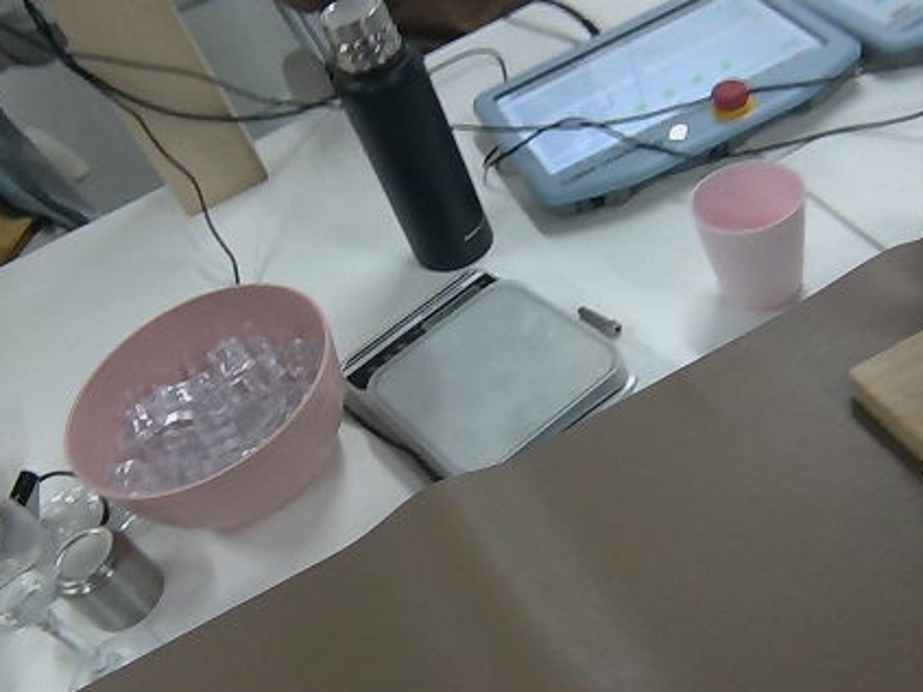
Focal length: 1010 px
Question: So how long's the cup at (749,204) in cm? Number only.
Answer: 10.2

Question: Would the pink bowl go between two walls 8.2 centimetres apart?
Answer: no

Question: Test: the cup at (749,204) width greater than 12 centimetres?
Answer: no

